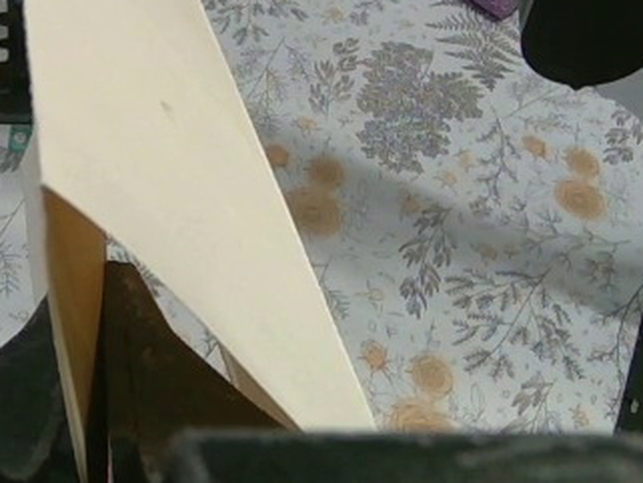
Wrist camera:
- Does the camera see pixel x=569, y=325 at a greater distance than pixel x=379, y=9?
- No.
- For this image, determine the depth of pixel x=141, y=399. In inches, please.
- About 3.3 inches.
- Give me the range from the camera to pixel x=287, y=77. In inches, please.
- About 28.7 inches.
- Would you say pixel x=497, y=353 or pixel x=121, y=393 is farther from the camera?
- Pixel x=497, y=353.
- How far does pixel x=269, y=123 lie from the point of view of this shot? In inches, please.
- About 27.3 inches.
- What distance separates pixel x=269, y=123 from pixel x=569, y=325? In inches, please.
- About 10.2 inches.
